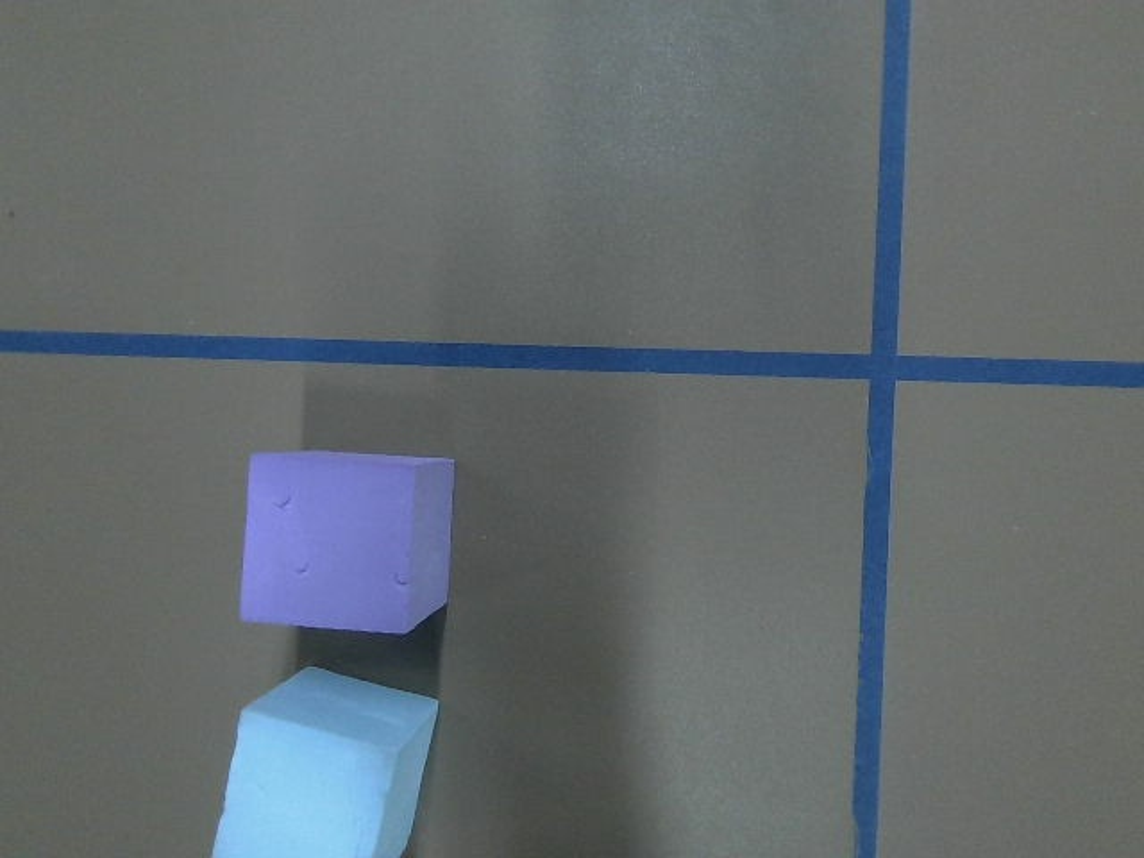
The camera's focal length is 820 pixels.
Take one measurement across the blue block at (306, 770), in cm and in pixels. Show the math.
Real size ≈ 7.6 cm
Edge pixels: (233, 756), (419, 794)
Apparent size = √((419 − 233)² + (794 − 756)²) = 190 px
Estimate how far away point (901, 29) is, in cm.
33.2
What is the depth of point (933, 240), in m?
0.330
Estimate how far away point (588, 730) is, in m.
0.341
